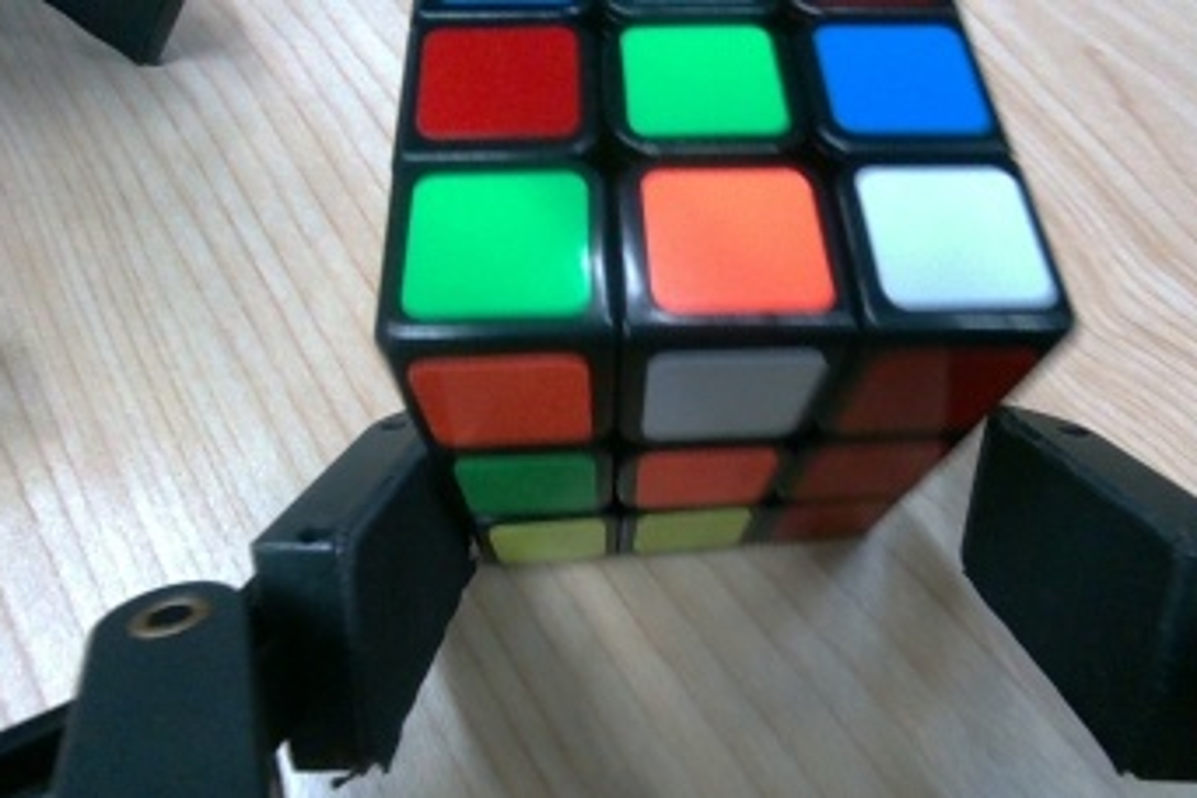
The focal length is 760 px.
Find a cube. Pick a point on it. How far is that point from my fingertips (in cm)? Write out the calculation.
Where the fingertips would meet: pixel (702, 477), depth ≈ 11.2 cm
Cube: pixel (698, 246), depth ≈ 5.6 cm
Ahead = object depth − fingertip depth = 5.6 − 11.2 = -5.6 cm
Right of the fingertips ≈ -0.5 cm
Down from the fingertips ≈ -2.1 cm
Distance = √(ahead² + right² + down²) = √((-5.6)² + (-0.5)² + (-2.1)²) = 6.0 cm
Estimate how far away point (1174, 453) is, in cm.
11.7
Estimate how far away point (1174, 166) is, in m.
0.144
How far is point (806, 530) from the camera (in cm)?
10.2
